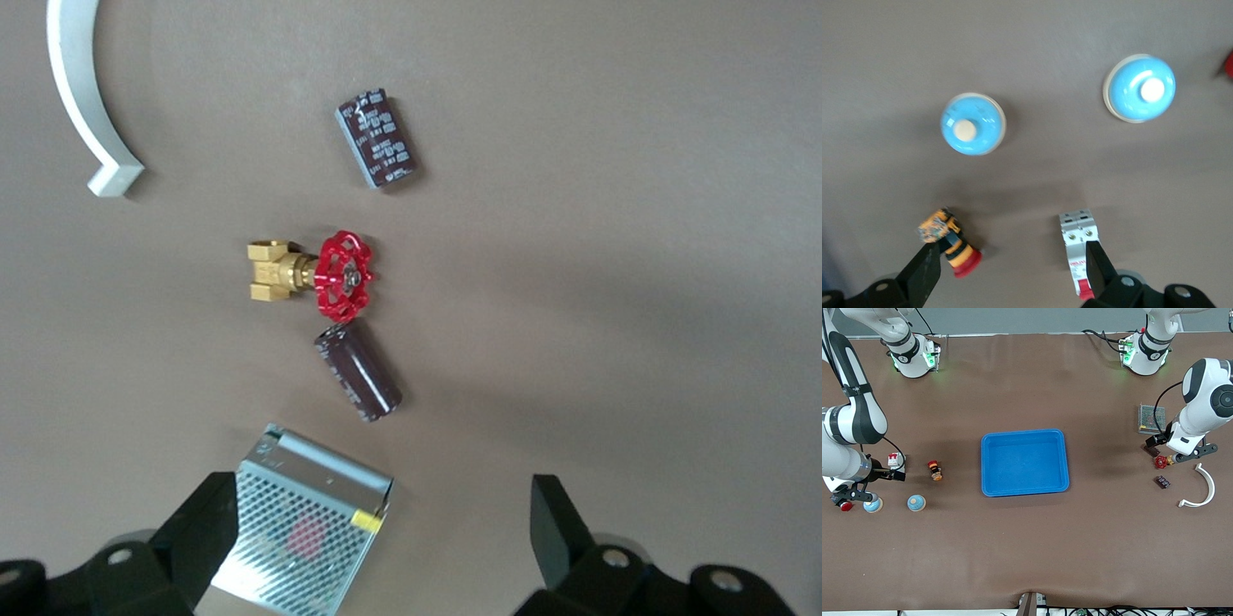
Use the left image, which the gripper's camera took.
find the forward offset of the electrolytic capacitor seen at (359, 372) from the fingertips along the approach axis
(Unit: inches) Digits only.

5.6

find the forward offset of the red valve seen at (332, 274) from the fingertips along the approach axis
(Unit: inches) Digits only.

4.5

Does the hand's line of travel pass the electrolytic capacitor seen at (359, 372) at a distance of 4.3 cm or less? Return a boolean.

true

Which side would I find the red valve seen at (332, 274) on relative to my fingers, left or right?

left

